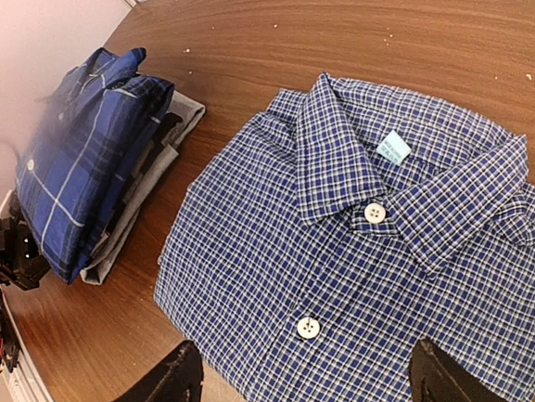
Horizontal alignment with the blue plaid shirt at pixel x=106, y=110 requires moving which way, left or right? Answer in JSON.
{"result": "left"}
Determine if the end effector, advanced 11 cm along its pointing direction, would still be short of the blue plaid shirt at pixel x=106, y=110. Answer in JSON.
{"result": true}
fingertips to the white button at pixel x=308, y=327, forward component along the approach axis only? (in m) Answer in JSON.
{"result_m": 0.062}
